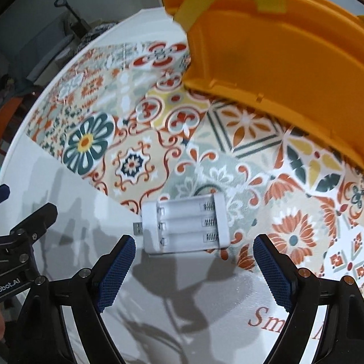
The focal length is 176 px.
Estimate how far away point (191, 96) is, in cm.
19.5
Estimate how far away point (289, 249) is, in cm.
14.0
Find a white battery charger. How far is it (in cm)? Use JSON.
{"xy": [187, 223], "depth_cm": 15.2}
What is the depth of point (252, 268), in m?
0.14
